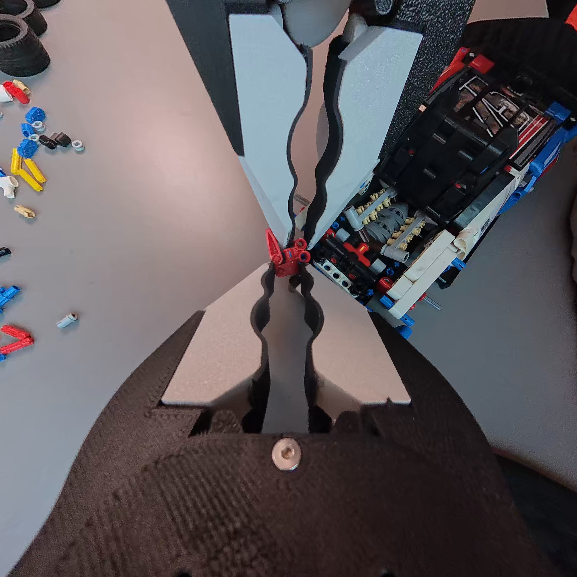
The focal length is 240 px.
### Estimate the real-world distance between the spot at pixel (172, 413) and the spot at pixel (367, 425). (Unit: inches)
~2.0 in

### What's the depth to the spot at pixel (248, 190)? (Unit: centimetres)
~20.2 cm

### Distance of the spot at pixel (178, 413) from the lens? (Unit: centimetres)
~6.1 cm

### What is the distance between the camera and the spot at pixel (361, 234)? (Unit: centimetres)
~16.3 cm

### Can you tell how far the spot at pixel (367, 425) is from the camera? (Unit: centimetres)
~6.2 cm

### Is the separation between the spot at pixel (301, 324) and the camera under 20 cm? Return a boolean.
true

